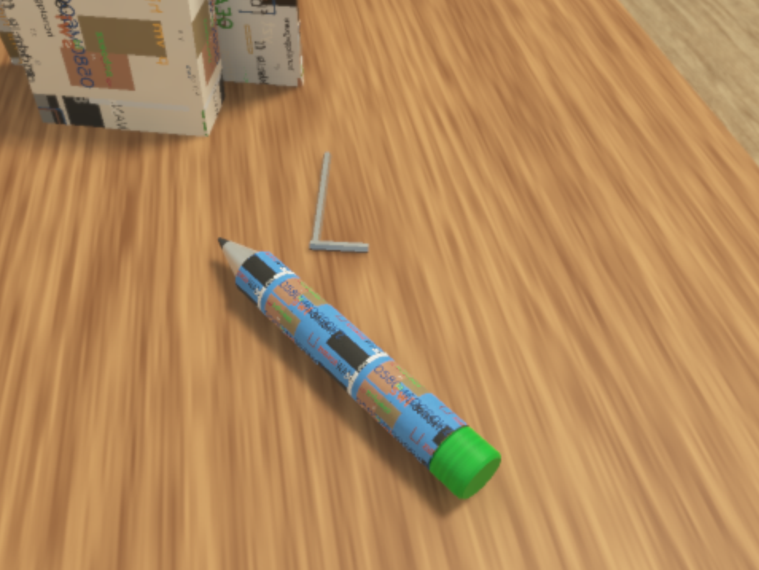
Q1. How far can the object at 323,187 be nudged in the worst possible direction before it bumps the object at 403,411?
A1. 21 millimetres.

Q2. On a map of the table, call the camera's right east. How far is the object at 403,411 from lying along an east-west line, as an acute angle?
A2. 47 deg.

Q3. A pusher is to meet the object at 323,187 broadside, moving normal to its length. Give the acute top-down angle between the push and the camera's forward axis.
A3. 88 deg.

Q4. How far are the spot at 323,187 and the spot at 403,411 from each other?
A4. 133 millimetres.

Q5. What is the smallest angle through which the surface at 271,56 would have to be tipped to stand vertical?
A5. 10 deg.

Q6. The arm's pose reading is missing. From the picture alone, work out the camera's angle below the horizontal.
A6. 45 deg.

